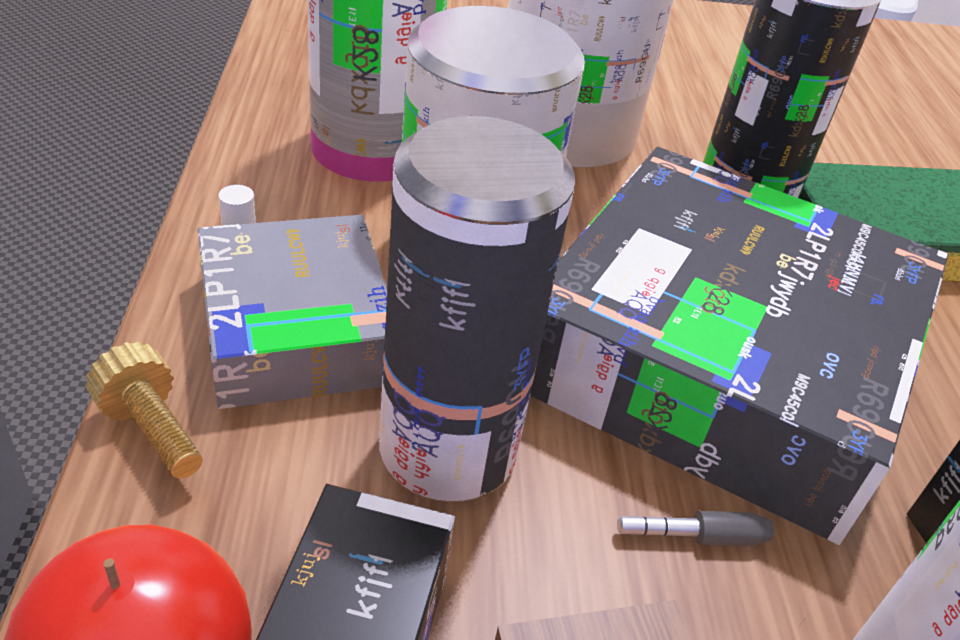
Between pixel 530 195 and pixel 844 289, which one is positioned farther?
pixel 844 289

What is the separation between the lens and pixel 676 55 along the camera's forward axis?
63.8cm

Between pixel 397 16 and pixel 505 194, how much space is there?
8.28 inches

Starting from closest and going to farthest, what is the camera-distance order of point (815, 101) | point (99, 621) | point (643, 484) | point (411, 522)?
1. point (99, 621)
2. point (411, 522)
3. point (643, 484)
4. point (815, 101)

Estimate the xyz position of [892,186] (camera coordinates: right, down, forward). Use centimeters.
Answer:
(22.3, -7.2, 48.6)

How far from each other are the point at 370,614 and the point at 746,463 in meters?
0.16

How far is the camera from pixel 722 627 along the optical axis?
306 millimetres

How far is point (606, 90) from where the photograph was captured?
482mm

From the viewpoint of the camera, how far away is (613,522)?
33.3 centimetres

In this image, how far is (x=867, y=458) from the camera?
308mm

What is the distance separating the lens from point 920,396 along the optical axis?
40.2 cm

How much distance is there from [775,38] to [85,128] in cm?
167.5

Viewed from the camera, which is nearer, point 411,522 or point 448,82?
point 411,522

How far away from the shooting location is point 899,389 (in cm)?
33.4

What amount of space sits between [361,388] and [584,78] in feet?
0.71

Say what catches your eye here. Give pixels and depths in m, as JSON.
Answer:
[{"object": "bolt", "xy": [141, 396], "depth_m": 0.328}, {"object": "box", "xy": [293, 309], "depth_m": 0.357}]

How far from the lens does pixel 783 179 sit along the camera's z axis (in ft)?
1.47

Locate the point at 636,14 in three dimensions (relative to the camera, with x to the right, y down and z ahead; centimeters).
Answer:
(7.9, -15.5, 45.7)
